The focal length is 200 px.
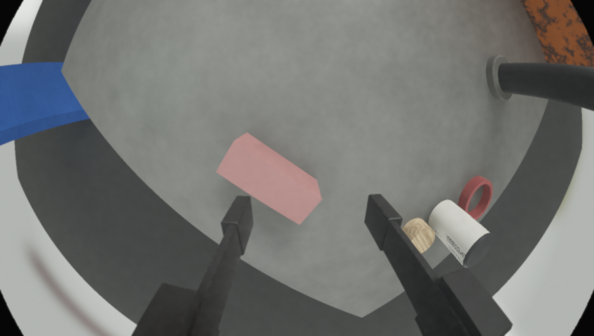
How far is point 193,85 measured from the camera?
234mm

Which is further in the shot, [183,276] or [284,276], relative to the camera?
[183,276]

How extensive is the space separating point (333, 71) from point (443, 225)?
0.294 meters

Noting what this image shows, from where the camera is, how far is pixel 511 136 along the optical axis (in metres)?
0.253

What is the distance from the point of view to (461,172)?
0.279m

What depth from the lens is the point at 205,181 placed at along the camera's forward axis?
280mm

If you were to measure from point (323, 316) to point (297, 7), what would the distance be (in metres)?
2.073

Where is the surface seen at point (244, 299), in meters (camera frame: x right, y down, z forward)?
(-0.444, 1.117, 1.403)

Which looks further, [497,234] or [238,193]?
[497,234]

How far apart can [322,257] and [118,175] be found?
1.524m

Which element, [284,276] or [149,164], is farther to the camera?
[284,276]

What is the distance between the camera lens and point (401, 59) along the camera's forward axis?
22.3 cm

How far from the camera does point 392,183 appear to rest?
28.3cm

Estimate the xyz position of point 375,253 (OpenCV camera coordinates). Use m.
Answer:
(0.147, 0.160, 0.329)

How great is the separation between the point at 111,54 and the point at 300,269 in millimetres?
533

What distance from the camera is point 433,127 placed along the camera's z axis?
0.834ft

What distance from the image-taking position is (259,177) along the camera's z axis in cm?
21.5

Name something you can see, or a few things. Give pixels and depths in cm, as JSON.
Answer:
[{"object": "block", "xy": [270, 178], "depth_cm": 21.5}, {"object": "can", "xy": [460, 233], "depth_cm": 21.8}, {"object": "cylinder", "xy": [419, 234], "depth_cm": 27.3}]
